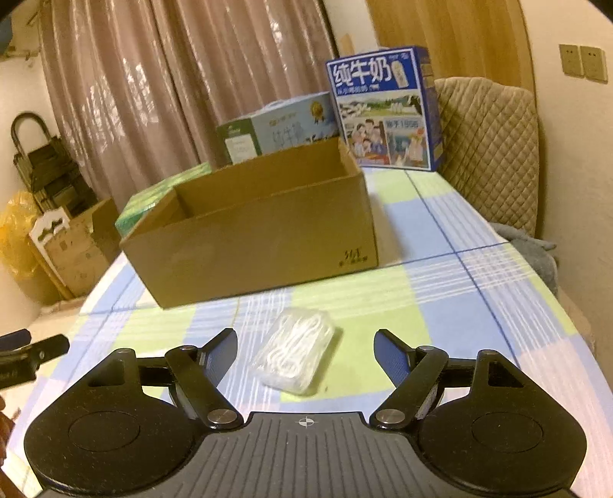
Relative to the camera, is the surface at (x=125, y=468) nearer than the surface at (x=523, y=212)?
Yes.
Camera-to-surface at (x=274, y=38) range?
110.6 centimeters.
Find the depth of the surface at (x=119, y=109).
128.3 centimeters.
